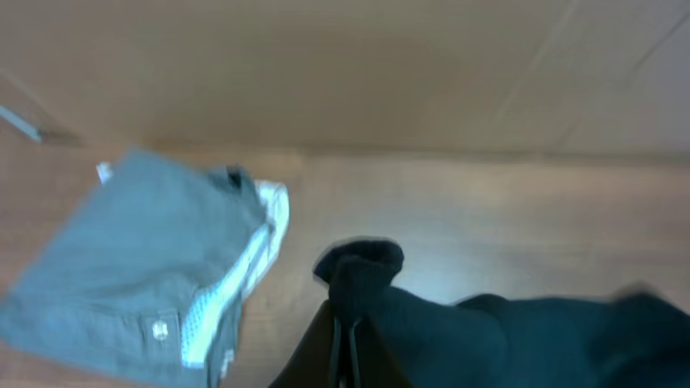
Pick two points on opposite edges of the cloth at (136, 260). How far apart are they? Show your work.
Real size ≈ 24.8 cm
Endpoints: (59, 234), (243, 298)
Size in the image = √((243 - 59)² + (298 - 234)²) = 195 px
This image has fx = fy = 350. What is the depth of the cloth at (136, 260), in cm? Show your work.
Depth = focal length · real size / size in the image = 350 · 24.8 / 195 = 44.5 cm
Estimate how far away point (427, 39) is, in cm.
38.9
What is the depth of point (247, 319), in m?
0.492
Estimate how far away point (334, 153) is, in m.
0.613
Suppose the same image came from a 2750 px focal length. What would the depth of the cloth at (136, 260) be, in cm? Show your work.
Depth = focal length · real size / size in the image = 2750 · 24.8 / 195 = 349.7 cm
